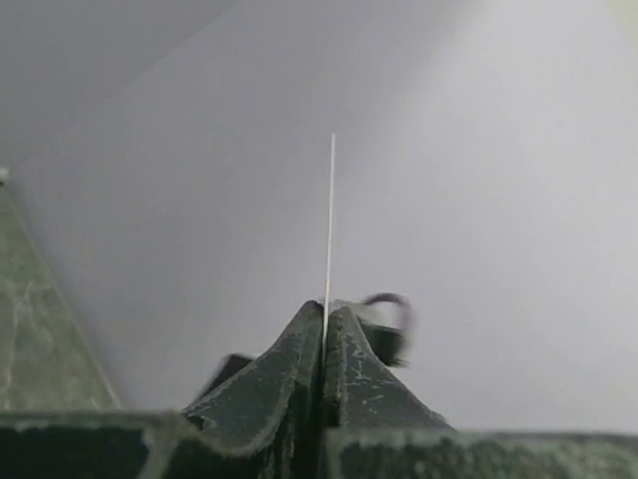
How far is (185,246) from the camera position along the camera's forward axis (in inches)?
34.71

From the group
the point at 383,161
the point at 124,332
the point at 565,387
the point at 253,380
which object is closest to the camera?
the point at 253,380

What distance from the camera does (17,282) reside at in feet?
2.636

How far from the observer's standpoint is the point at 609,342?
0.738m

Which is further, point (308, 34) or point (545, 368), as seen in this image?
point (308, 34)

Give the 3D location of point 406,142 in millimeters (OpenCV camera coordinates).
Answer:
(123, -135, 817)

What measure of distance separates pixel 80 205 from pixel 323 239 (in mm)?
389

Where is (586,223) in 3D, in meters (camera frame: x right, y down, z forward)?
(0.351, -0.022, 0.755)

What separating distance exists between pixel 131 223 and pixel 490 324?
21.41 inches

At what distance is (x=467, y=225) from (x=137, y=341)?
505mm

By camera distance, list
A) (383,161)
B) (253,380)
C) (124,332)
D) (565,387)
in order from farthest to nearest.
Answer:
(124,332)
(383,161)
(565,387)
(253,380)

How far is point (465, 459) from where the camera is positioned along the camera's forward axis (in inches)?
1.27

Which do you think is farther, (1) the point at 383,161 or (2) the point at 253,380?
(1) the point at 383,161

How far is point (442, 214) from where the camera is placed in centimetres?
79.6

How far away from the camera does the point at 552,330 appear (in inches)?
29.62

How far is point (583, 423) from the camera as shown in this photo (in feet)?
2.415

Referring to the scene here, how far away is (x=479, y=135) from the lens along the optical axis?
0.795 metres

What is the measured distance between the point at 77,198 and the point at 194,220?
0.652ft

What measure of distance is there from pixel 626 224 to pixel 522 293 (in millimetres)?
161

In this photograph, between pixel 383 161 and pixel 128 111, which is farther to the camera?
pixel 128 111

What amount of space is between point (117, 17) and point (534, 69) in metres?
0.560

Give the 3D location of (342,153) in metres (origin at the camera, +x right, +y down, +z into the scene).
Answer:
(0.034, -0.122, 0.838)

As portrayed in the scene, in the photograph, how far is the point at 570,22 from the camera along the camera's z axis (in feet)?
2.566
